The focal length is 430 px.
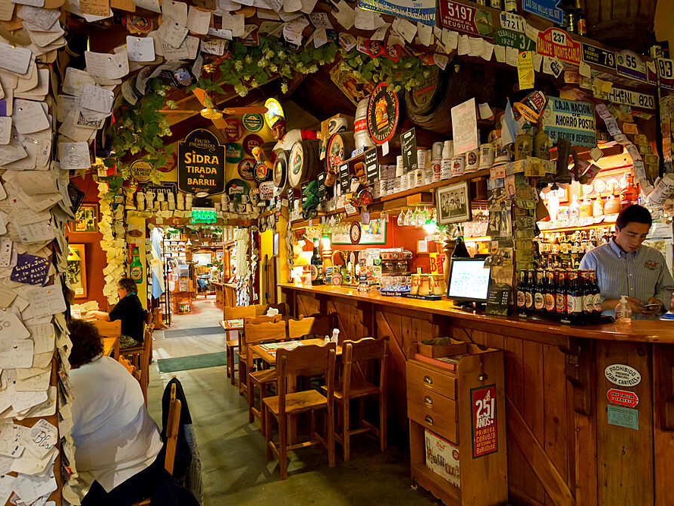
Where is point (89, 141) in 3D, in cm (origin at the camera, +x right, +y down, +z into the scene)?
(-111, -50, 191)

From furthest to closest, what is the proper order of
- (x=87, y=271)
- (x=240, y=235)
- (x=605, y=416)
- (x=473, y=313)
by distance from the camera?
(x=240, y=235), (x=87, y=271), (x=473, y=313), (x=605, y=416)

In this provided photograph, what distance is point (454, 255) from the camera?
385cm

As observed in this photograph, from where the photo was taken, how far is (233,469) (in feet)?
11.3

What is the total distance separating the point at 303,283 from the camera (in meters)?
6.96

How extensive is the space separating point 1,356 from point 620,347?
9.80 ft

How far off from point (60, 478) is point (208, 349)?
6683 millimetres

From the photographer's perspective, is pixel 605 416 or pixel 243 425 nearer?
pixel 605 416

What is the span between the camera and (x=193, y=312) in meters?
14.8

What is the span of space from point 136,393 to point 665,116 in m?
4.72

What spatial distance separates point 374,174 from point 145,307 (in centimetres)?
539

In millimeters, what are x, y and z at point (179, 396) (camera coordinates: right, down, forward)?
(-825, 749, 2238)

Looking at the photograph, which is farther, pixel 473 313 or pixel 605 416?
pixel 473 313

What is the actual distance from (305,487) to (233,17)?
3.07m

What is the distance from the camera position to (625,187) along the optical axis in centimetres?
489

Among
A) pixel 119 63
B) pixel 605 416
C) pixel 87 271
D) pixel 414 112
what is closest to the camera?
pixel 119 63

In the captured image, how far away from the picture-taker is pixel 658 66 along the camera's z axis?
3651 millimetres

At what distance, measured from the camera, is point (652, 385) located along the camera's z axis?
2.34m

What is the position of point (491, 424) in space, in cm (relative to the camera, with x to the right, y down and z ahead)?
(103, 114, 286)

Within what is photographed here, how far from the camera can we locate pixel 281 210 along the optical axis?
7320 millimetres

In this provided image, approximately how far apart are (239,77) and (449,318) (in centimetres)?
239

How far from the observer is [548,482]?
270 cm

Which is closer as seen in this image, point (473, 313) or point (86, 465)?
point (86, 465)
